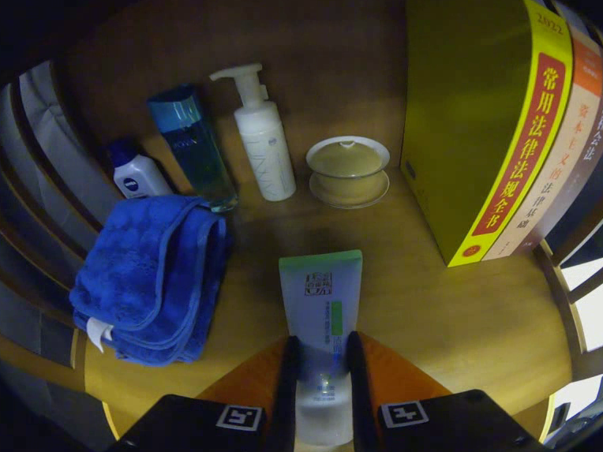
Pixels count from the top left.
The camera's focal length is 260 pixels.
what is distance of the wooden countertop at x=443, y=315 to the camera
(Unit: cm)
19.2
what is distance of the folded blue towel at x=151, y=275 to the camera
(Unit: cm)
19.2
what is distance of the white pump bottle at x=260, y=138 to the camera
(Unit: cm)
25.9
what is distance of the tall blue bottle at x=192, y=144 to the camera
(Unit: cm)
24.7
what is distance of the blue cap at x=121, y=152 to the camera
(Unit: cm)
26.6
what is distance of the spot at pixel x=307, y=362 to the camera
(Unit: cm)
12.4
